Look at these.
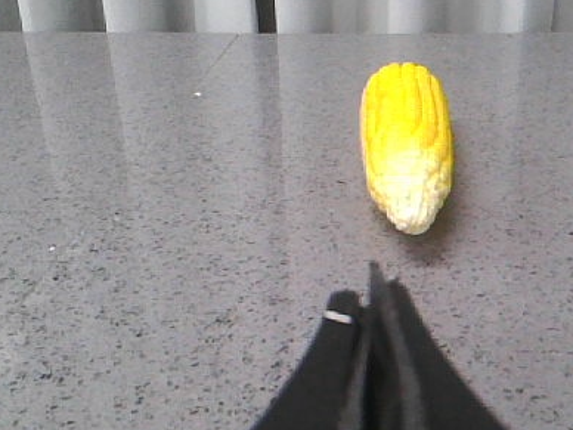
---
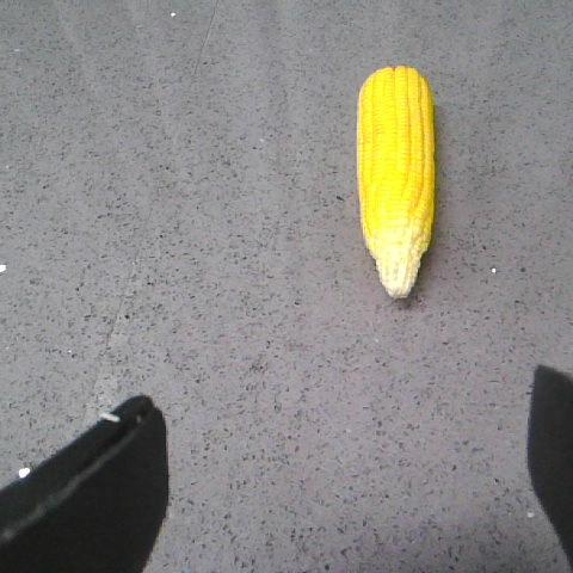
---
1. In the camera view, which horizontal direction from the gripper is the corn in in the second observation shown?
Right.
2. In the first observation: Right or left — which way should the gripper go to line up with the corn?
Right.
